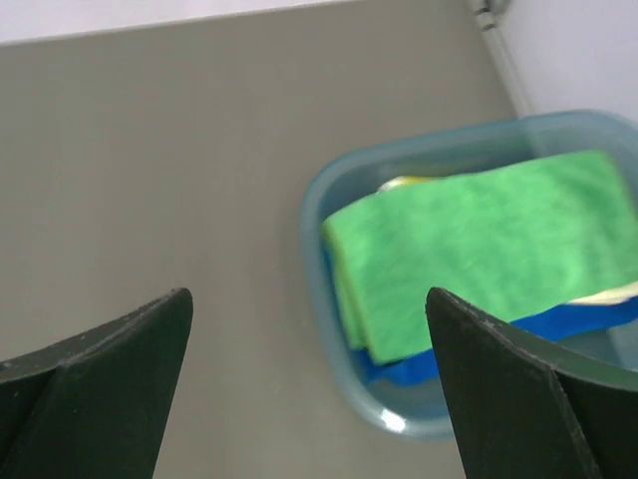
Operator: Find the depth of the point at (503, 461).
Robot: Around 9.0 centimeters
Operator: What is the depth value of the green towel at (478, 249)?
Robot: Around 36.0 centimeters
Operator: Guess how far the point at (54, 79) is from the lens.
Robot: Around 46.9 centimeters
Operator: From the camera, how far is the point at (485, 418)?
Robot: Around 9.9 centimeters
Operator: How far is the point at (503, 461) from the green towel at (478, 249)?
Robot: Around 29.3 centimeters
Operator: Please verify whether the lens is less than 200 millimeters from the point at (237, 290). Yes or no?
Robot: No
